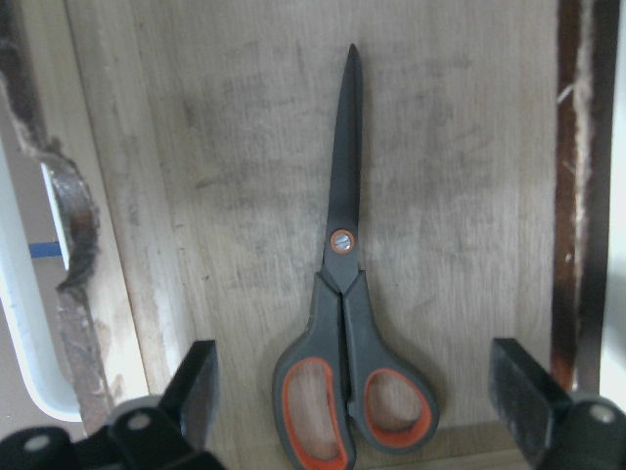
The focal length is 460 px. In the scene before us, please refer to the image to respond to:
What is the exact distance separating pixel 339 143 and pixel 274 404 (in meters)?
0.125

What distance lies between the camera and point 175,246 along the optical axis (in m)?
0.201

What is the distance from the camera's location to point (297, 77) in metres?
0.189

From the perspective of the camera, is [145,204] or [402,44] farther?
[402,44]

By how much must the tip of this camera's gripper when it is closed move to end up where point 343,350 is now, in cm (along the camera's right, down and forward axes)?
(-0.1, 1.5, 5.2)

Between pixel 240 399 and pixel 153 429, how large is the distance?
132 mm

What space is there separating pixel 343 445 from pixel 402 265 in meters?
0.091

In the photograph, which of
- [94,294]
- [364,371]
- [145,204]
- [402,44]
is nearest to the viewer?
[94,294]

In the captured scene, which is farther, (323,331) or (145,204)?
(323,331)

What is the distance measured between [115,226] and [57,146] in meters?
0.035

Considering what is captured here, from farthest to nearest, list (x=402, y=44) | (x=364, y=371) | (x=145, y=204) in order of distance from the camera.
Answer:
1. (x=364, y=371)
2. (x=402, y=44)
3. (x=145, y=204)

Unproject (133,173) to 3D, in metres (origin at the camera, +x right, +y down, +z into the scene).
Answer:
(-0.067, -0.021, 0.162)

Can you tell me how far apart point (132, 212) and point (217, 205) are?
43 mm

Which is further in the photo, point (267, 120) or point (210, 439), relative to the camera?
point (210, 439)

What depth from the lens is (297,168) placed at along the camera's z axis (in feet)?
0.648

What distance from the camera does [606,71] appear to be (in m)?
0.113

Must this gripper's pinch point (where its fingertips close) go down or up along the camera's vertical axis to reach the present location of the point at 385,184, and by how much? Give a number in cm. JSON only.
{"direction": "up", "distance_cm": 6.0}

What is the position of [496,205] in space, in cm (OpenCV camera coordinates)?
(7.9, -1.3, 20.6)

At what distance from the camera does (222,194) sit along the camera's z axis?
0.649 feet

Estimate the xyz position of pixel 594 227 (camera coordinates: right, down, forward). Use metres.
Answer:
(0.073, -0.002, 0.122)

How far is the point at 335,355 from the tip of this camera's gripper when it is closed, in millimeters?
52

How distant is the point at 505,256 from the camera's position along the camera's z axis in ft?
0.696

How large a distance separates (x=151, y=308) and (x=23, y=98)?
81 millimetres

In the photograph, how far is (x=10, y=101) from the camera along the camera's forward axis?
122mm

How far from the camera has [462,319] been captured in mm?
219

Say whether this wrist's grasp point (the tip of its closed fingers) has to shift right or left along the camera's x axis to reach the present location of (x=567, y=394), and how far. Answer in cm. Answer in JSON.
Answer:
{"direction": "right", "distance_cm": 4.8}

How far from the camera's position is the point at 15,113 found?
4.84 inches
